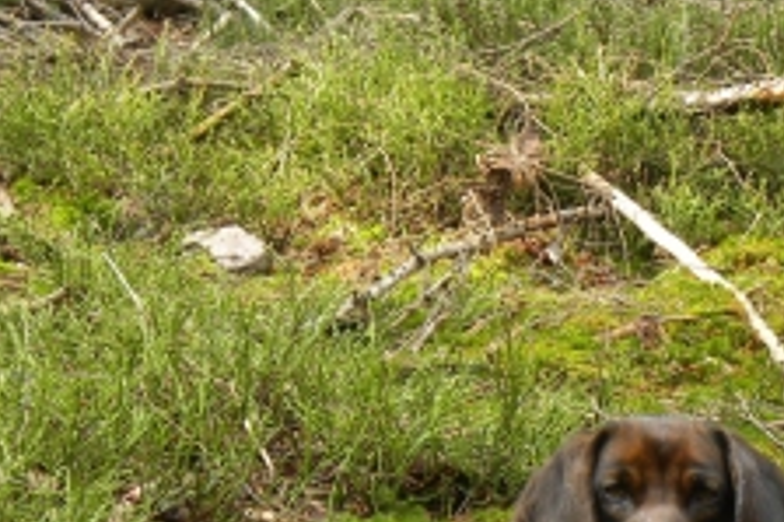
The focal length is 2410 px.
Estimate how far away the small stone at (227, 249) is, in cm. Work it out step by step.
Edge pixels: (193, 231), (268, 268)
Physical size: about 33.3 cm
Apparent size = sqrt((268 - 193)^2 + (268 - 231)^2) = 84 px
Distance from the camera = focal length * physical size / apparent size = 2410 * 33.3 / 84 = 955.4 cm
